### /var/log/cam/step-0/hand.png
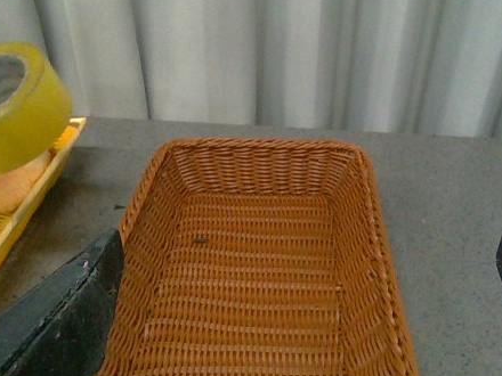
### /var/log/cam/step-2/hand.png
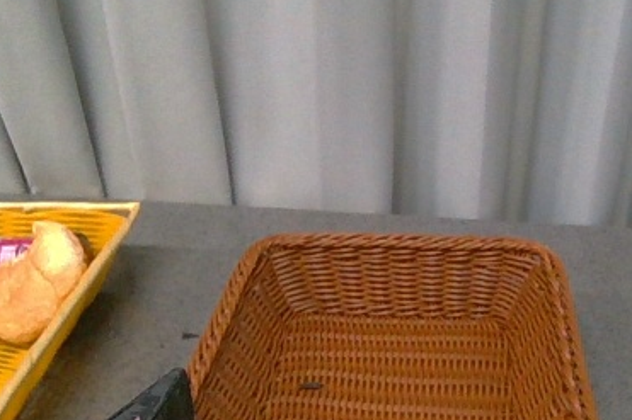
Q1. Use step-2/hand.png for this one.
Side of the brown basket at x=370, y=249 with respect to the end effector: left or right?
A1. left

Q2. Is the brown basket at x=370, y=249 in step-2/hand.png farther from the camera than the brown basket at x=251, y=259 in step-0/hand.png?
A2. yes

